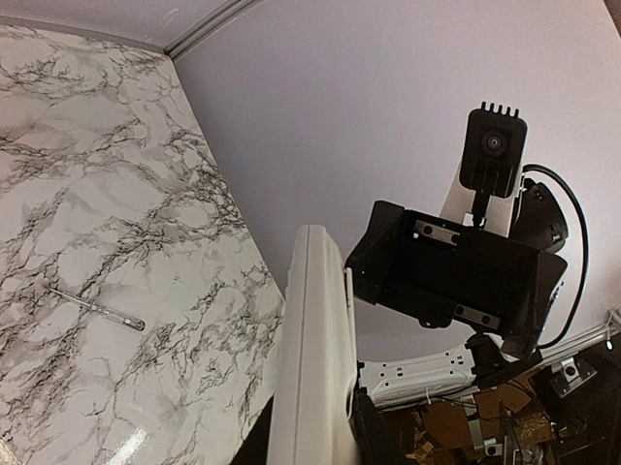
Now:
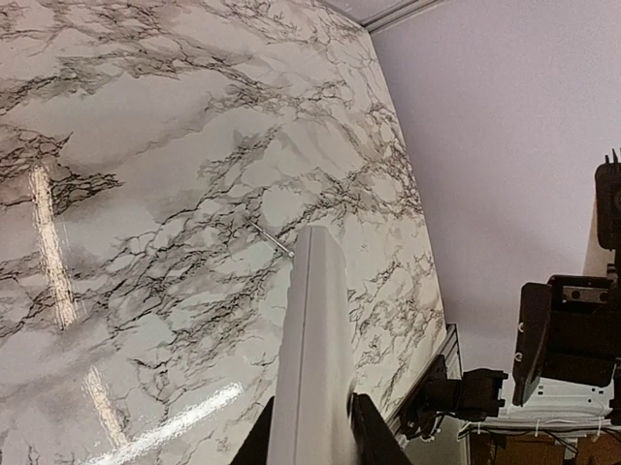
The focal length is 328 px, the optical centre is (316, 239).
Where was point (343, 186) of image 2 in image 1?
[143, 226]
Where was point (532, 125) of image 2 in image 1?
[338, 116]
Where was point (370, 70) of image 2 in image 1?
[170, 98]
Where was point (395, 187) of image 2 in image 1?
[206, 210]
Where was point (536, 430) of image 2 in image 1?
[427, 398]
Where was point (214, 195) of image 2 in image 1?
[13, 272]
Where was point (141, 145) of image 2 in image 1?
out of view
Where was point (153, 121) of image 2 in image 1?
out of view
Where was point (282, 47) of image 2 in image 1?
[67, 105]
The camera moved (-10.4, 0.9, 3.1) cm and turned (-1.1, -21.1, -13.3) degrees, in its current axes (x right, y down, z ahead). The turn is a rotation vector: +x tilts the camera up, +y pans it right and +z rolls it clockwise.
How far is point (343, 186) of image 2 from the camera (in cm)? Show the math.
Match in image 1: (143, 226)
Lens distortion: too large to triangulate
Estimated depth: about 44.0 cm
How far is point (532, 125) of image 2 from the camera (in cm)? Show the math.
Match in image 1: (338, 116)
Lens distortion: too large to triangulate
Estimated depth: about 51.3 cm
